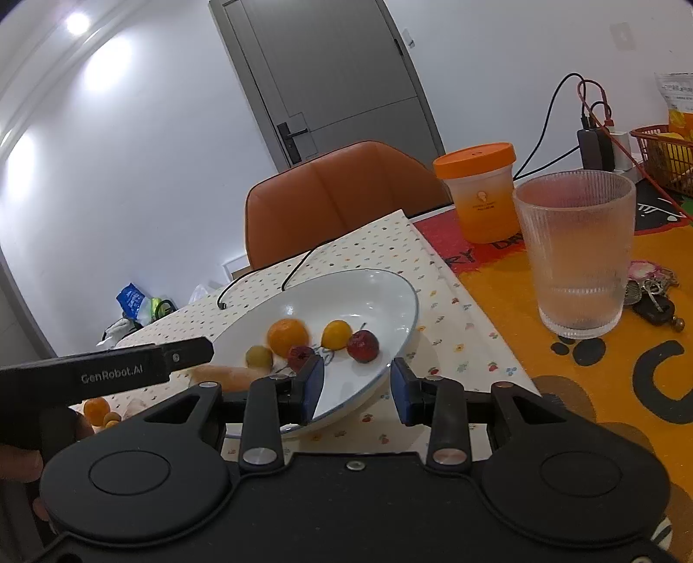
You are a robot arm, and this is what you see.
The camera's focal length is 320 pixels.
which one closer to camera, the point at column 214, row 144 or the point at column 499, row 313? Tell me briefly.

The point at column 499, row 313, by the look of it.

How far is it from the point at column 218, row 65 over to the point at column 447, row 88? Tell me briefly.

That's roughly 4.0 feet.

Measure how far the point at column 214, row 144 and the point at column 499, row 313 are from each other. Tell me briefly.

The distance is about 5.8 feet.

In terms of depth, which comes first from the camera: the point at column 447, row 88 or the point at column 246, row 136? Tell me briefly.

The point at column 447, row 88 is nearer the lens.

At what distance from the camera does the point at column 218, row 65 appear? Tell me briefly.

I'd say 4.4 feet.

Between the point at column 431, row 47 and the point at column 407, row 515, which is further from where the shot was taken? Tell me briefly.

It's the point at column 431, row 47.

